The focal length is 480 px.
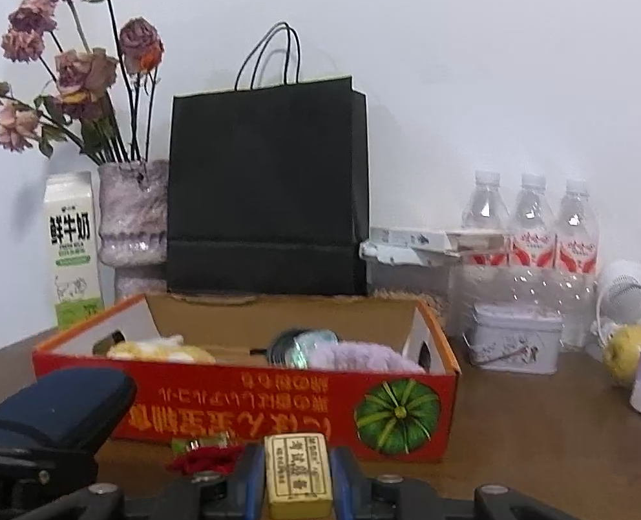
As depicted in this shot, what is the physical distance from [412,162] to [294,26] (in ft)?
0.878

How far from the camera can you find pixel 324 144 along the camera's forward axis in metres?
0.551

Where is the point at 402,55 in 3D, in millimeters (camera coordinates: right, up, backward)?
(115, 291, -624)

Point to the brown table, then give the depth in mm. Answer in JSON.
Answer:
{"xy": [555, 459], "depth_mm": 312}

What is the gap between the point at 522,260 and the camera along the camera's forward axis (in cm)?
56.7

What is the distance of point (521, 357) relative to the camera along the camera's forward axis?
0.497 m

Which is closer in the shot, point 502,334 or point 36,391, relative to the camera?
point 36,391

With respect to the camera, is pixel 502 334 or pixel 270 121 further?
pixel 270 121

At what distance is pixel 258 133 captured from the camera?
57.9 cm

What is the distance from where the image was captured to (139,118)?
28.83 inches

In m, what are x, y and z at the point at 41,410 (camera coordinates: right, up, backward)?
(-0.127, -0.064, -0.183)

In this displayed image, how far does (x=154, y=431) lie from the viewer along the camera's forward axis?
12.93 inches

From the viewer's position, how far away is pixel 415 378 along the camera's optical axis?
30.4 centimetres

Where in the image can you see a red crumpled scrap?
(203,462)

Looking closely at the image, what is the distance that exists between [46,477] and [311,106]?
504mm

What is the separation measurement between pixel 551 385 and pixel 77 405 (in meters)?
0.454

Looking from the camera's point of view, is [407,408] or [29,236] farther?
[29,236]

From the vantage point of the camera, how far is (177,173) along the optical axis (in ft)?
2.005

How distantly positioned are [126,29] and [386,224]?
433 millimetres
